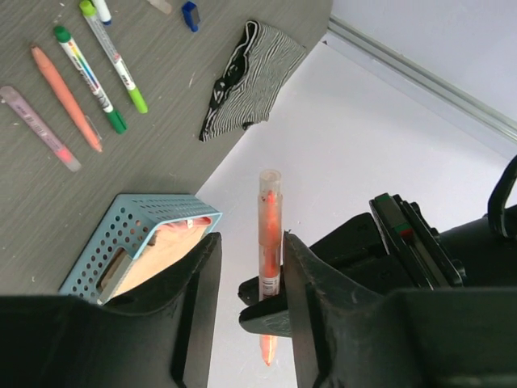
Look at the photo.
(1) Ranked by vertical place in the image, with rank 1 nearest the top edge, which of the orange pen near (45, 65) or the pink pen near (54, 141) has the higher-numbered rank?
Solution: the pink pen
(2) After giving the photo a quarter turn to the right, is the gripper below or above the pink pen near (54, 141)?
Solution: below
